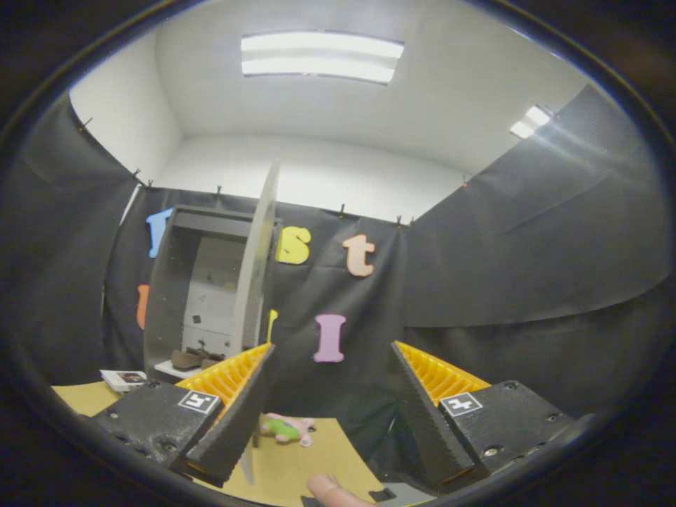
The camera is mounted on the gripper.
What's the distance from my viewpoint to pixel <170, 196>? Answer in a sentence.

The depth is 1100 mm.

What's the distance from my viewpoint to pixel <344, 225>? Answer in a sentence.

The depth is 1264 mm.

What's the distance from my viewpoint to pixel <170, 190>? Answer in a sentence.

The depth is 1110 mm.

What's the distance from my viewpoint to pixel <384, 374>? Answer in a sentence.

The depth is 987 mm.

